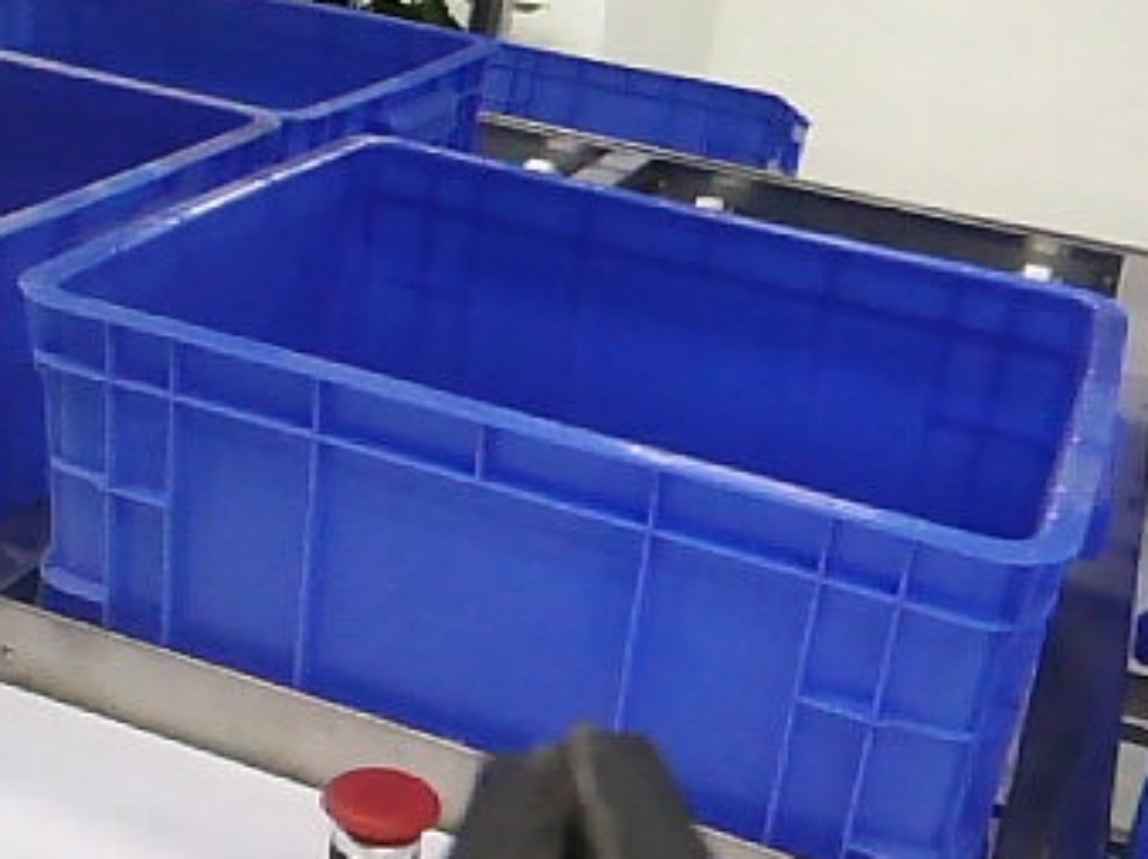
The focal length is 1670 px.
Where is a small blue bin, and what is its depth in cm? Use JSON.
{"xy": [487, 453], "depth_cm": 62.5}
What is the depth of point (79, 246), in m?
0.728
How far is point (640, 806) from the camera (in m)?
0.101
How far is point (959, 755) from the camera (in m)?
0.602
